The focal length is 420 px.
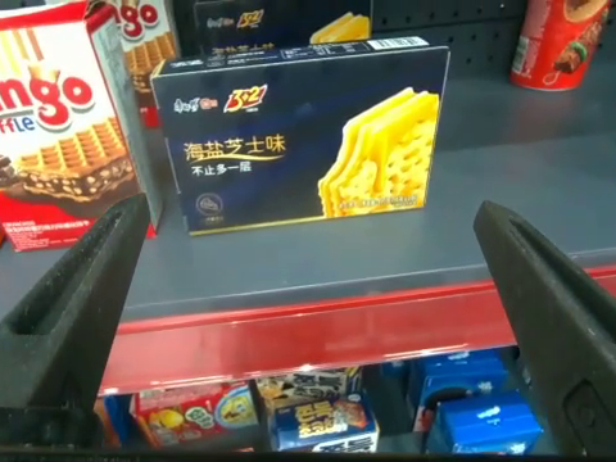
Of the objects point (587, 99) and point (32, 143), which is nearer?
point (32, 143)

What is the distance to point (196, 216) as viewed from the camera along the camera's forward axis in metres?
0.251

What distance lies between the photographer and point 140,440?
533 millimetres

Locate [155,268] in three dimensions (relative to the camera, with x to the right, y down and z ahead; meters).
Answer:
(-0.085, 0.021, 0.231)

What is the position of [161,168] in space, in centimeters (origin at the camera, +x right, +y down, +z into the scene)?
(-11.0, -4.7, 30.9)

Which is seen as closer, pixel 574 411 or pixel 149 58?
pixel 574 411

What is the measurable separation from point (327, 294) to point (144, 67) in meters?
0.250

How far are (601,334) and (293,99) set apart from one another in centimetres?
17.3

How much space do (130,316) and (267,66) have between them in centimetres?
14.4

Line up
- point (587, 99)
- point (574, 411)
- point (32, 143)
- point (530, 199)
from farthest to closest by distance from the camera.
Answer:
point (587, 99)
point (530, 199)
point (32, 143)
point (574, 411)

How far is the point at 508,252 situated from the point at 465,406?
1.356ft

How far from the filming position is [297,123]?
226 mm

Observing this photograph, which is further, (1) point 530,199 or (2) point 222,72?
(1) point 530,199

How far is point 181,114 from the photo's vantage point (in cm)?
21.6

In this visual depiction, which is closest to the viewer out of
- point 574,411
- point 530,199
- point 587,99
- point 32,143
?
point 574,411

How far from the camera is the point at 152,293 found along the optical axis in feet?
0.705

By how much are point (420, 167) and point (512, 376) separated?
37.0 cm

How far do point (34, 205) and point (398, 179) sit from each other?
0.678 ft

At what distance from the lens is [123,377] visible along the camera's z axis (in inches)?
8.38

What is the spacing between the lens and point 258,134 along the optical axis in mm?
227

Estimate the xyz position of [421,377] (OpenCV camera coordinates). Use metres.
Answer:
(0.136, 0.177, 0.513)

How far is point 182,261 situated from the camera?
0.236 meters

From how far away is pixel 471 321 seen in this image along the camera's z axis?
0.229 meters
